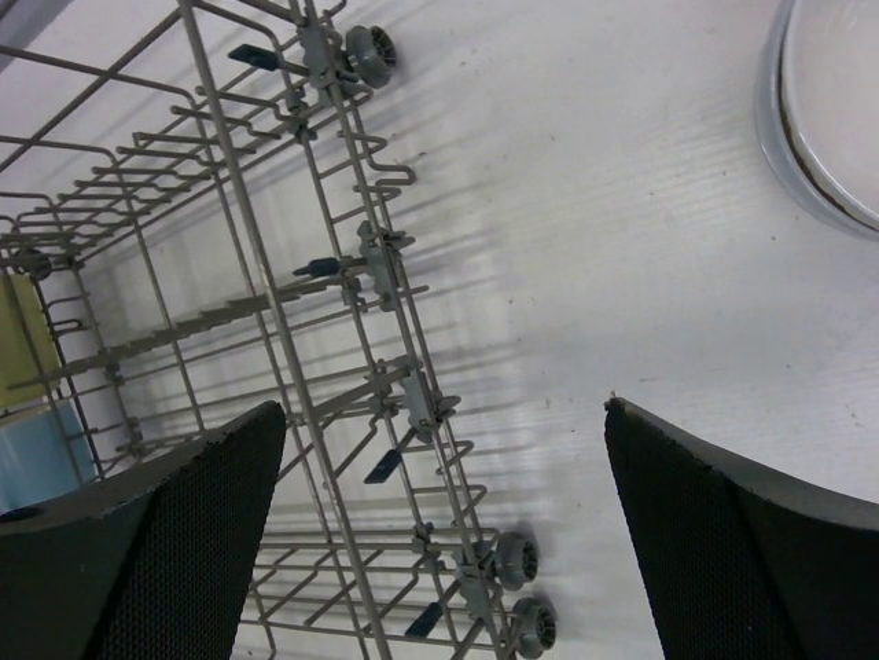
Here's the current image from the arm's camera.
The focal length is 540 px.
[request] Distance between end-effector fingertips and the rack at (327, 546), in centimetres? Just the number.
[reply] 32.4
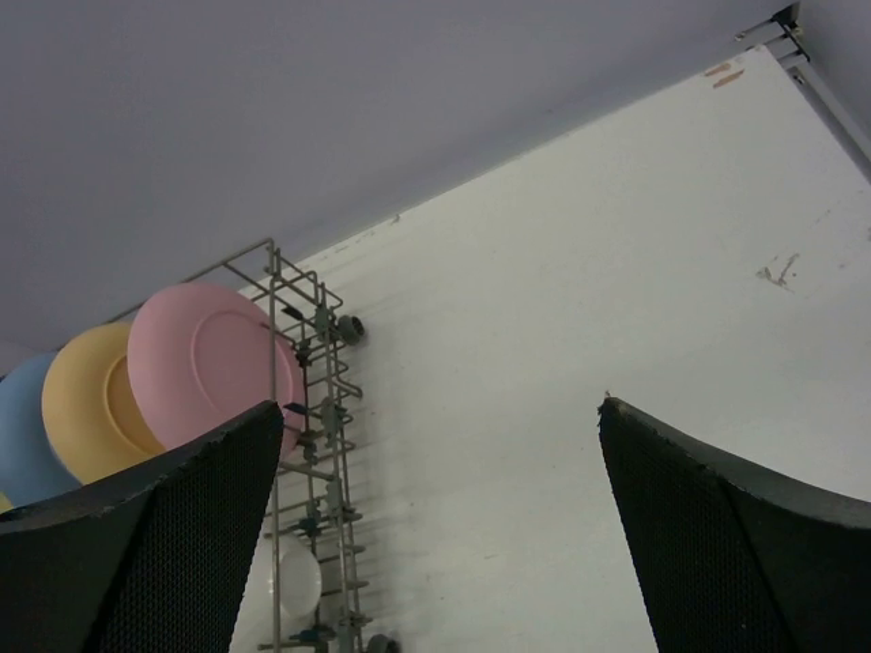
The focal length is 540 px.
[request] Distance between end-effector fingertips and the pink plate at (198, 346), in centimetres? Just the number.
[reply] 37.1
